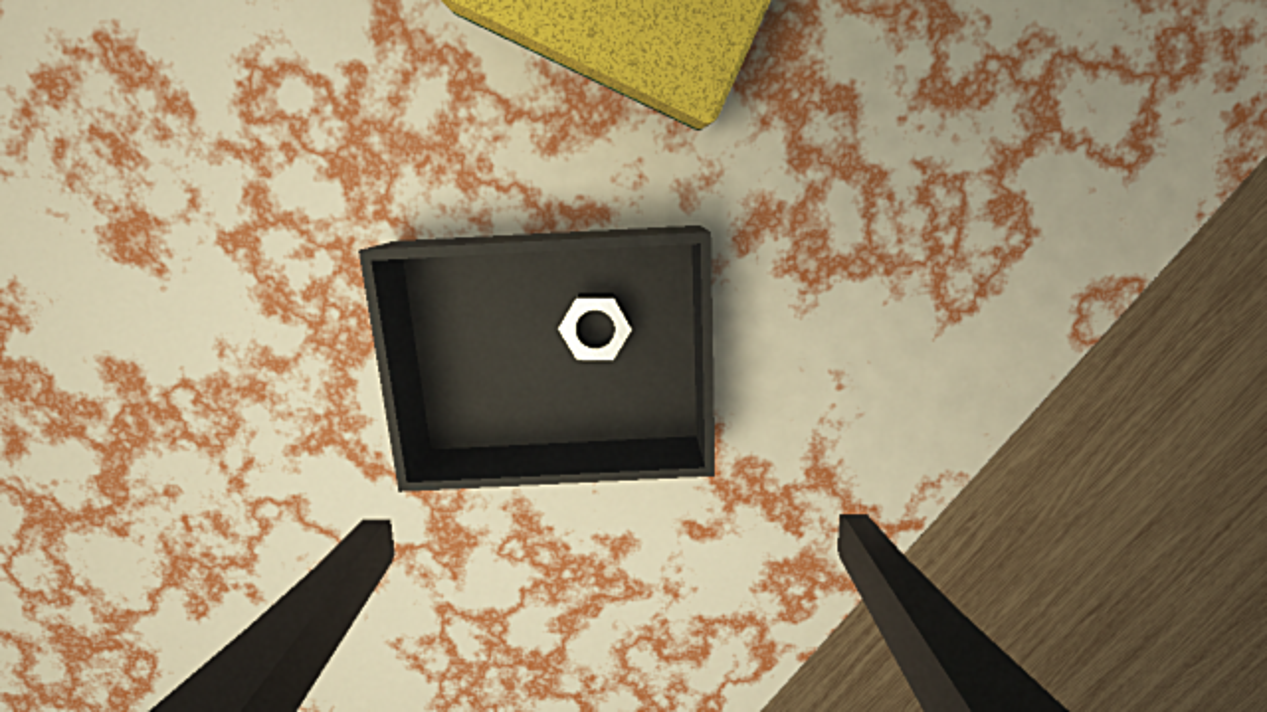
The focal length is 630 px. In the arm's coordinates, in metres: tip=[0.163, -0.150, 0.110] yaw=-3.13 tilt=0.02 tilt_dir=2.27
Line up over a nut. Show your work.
Nut: pixel (594, 347)
Where the gripper would land: (621, 345)
Error right in the picture ≈ -0.011 m
Error up in the picture ≈ 0.002 m
Picture right, in the arm's axes = (cos(yaw), sin(yaw)) = (cos(-3.13), sin(-3.13)) = (-1.000, -0.012)
Picture up, in the arm's axes = (-sin(yaw), cos(yaw)) = (0.012, -1.000)
Move = error right × picture right + error up × picture up = -0.011 × (-1.000, -0.012) + 0.002 × (0.012, -1.000) = (0.011, -0.002) m
Goal = tip + move = (0.163, -0.150) + (0.011, -0.002) = (0.174, -0.152) m
Length of the move = √(0.011² + (-0.002)²) = 0.011 m
Already lined up (within 0.02 m)? 0.011 < 0.02, so yes
